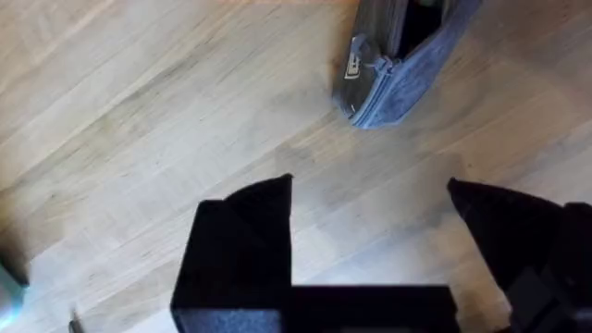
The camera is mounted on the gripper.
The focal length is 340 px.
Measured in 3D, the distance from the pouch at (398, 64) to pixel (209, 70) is eight inches.
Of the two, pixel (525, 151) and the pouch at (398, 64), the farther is pixel (525, 151).
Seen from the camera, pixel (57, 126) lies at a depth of sixteen inches.
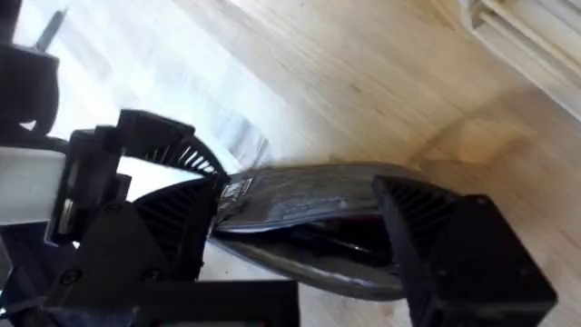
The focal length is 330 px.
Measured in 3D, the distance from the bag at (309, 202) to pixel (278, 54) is seven inches.
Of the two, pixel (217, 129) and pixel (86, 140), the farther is pixel (217, 129).
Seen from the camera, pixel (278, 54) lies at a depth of fourteen inches.
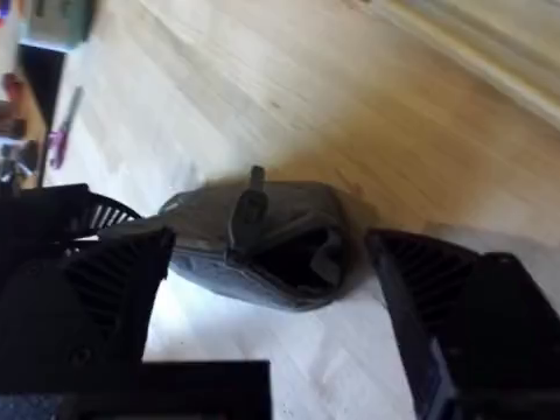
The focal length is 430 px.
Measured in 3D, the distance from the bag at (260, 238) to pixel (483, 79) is five inches.
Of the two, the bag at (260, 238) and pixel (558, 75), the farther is the bag at (260, 238).
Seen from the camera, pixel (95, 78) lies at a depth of twenty-six inches.
